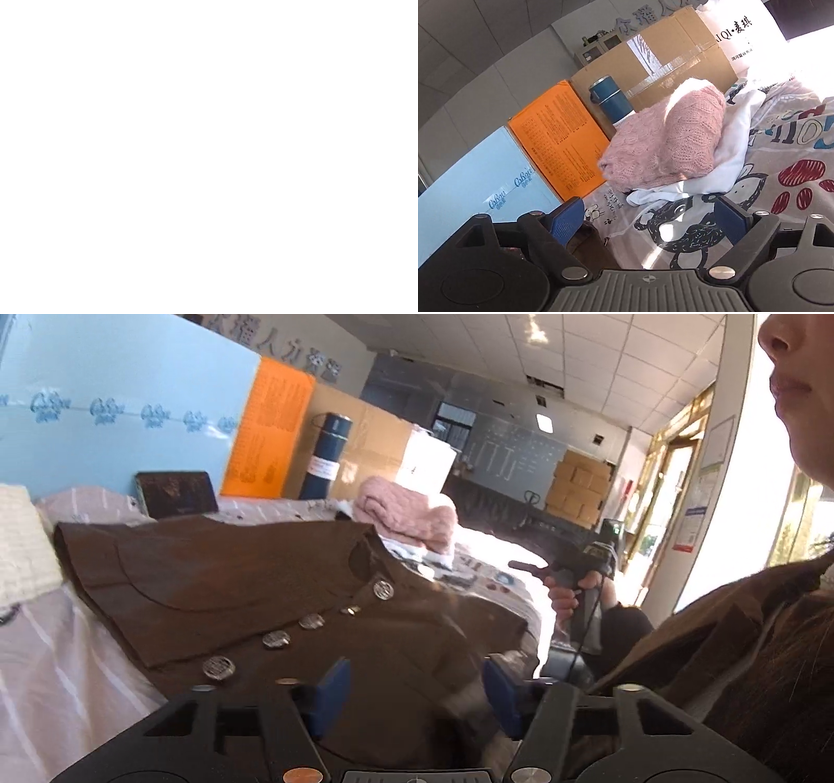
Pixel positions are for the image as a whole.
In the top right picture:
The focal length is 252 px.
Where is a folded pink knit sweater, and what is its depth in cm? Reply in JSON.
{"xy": [669, 139], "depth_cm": 30.4}
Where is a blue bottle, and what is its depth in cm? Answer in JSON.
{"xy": [610, 99], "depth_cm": 57.2}
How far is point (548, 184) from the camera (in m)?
0.582
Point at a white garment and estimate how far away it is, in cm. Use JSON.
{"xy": [736, 132], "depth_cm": 32.6}
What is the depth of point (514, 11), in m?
2.579
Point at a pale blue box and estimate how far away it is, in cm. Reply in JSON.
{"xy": [470, 195], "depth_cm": 47.5}
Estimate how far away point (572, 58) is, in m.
3.902
